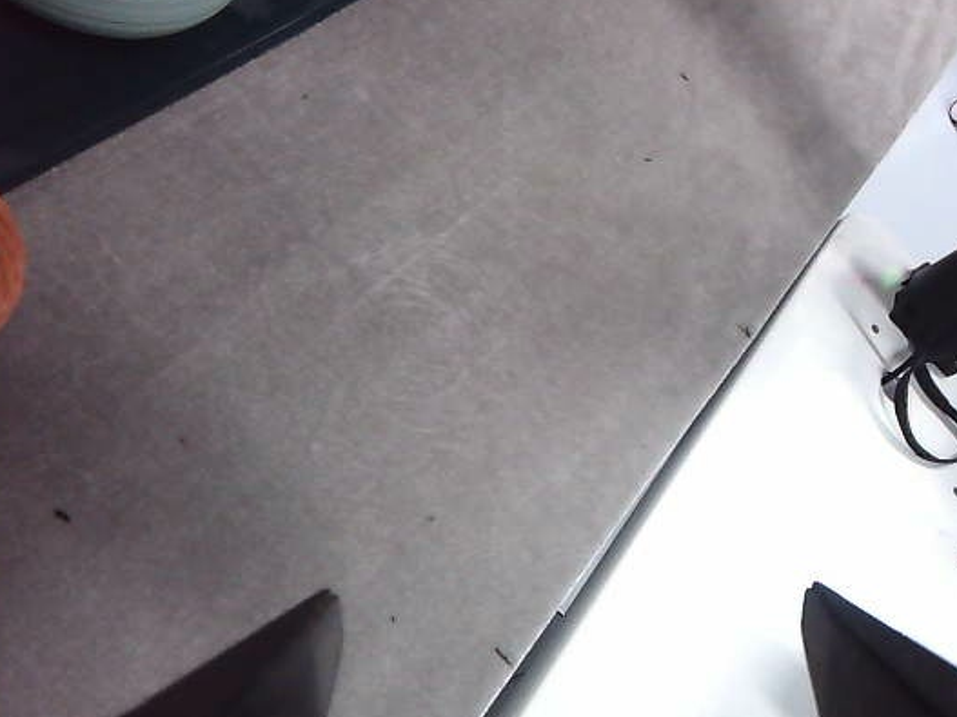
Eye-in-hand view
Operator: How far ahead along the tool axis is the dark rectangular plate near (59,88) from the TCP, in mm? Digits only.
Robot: 220
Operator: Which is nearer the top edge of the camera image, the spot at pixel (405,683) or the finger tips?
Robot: the finger tips
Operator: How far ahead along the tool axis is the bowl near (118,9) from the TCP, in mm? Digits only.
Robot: 205
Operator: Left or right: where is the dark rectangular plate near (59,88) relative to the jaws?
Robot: left
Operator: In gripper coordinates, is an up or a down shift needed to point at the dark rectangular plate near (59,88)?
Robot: up
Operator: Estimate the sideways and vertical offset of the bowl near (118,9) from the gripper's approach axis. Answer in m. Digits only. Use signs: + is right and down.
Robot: [-0.156, -0.101]
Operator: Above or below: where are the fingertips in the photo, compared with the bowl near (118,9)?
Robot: below
